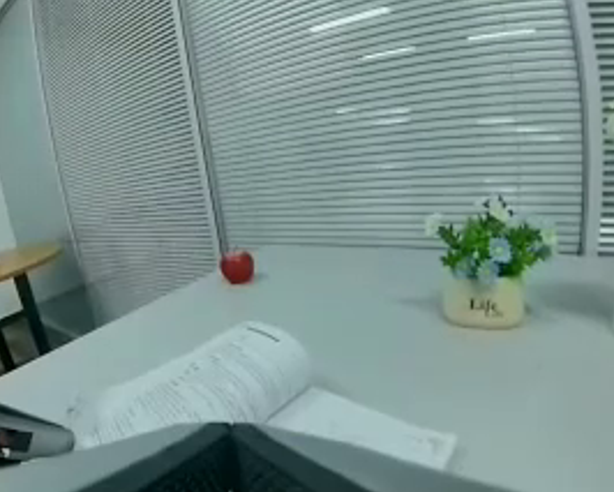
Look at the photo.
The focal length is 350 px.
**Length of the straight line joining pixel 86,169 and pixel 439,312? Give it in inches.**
67.4 in

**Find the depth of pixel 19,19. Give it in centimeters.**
149.2 cm

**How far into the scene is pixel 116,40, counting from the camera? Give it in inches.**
47.8 in

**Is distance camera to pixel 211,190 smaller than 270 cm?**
yep

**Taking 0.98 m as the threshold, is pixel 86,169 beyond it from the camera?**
yep

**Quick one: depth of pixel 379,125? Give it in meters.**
0.917 m

